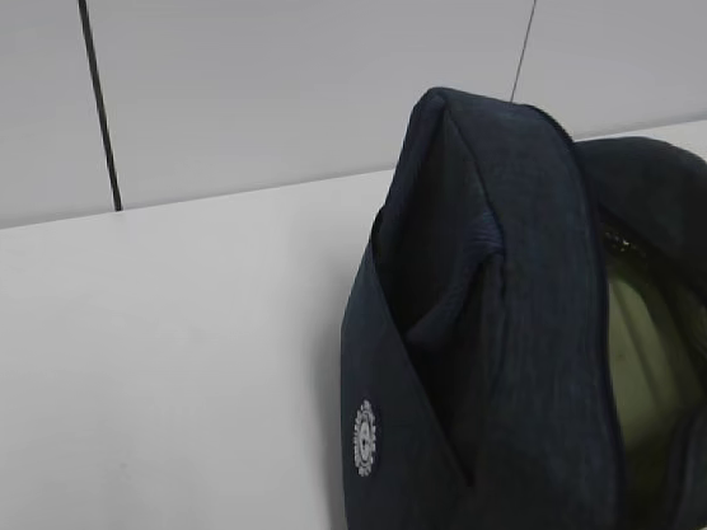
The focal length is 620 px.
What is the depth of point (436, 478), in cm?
22.7
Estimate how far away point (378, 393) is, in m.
0.280
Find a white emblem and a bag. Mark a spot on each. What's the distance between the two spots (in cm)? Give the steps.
White emblem: at (366, 421), depth ≈ 28.8 cm
Bag: at (524, 323), depth ≈ 20.5 cm
Difference across the image ≈ 6.6 cm
Depth difference = 28.8 - 20.5 = 8.3 cm
Straight-line distance = √(difference across the image² + depth difference²) = √(6.6² + 8.3²) = 10.6 cm
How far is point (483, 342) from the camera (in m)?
0.207
